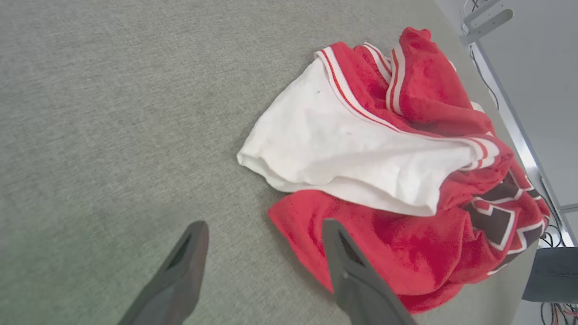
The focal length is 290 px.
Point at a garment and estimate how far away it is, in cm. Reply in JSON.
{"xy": [373, 141], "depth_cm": 19.5}
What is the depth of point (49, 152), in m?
0.13
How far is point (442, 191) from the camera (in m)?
0.18
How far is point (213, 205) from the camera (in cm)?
16.1
